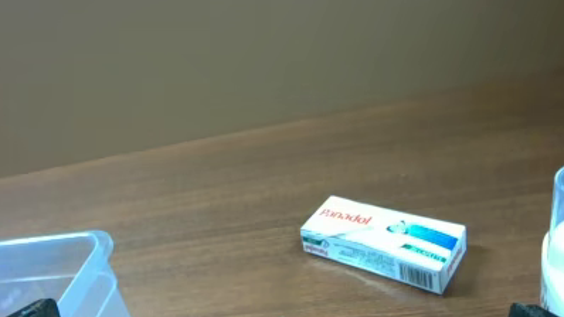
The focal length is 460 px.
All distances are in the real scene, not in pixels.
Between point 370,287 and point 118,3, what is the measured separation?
449 mm

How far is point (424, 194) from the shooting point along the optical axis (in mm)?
424

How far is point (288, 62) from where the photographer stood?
594mm

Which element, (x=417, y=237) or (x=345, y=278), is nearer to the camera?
(x=417, y=237)

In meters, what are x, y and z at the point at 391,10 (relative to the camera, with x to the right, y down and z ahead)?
(0.135, -0.182, 0.558)

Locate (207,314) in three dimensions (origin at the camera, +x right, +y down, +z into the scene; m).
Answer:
(-0.057, 0.120, 0.353)

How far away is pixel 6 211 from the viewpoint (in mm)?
590

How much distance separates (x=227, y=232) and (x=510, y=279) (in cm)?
24.6

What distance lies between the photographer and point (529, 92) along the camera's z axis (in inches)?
21.72

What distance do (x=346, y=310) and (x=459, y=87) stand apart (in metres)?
0.40

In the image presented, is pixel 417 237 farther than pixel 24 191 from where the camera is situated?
No

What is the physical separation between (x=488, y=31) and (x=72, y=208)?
555mm

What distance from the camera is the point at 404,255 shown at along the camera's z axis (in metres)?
0.32

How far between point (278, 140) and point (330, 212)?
0.725 ft

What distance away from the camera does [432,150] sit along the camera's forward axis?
1.591 ft

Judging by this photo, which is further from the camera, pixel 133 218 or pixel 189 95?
pixel 189 95

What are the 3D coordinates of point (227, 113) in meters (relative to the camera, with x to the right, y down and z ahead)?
(-0.074, -0.061, 0.632)

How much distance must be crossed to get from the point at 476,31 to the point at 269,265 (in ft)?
1.31

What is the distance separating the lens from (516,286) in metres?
0.31

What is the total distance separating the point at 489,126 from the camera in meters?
0.50

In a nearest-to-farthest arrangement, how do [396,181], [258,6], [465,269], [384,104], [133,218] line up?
[465,269]
[396,181]
[133,218]
[258,6]
[384,104]

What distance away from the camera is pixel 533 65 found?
58.8 centimetres

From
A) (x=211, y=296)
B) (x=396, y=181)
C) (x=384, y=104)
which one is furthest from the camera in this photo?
(x=384, y=104)
